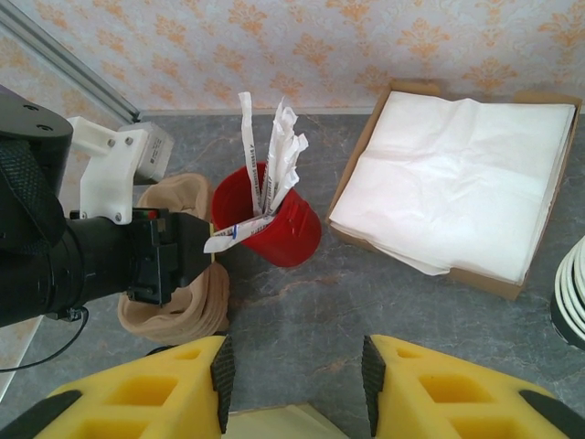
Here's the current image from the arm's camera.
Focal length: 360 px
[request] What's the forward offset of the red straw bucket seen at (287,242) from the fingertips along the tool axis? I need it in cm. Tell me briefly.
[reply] The red straw bucket is 29 cm ahead.
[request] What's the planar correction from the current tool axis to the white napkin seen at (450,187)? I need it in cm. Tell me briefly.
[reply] Move 17 cm to the right and 7 cm down.
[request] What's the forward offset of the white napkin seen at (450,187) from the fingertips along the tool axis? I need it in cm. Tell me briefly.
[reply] The white napkin is 29 cm ahead.
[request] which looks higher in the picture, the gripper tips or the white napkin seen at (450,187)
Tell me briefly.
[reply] In the picture, the white napkin seen at (450,187) appears higher than the gripper tips.
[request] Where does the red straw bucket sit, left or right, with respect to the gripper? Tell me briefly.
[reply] Left, that's it.
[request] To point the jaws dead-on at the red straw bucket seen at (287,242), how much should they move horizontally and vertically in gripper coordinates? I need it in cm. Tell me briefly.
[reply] Shift 1 cm to the left and 14 cm down.
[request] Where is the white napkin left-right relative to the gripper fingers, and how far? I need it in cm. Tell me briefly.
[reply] Roughly 17 cm to the right for the white napkin.
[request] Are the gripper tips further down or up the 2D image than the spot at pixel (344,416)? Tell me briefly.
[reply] The gripper tips are further up in the 2D image.
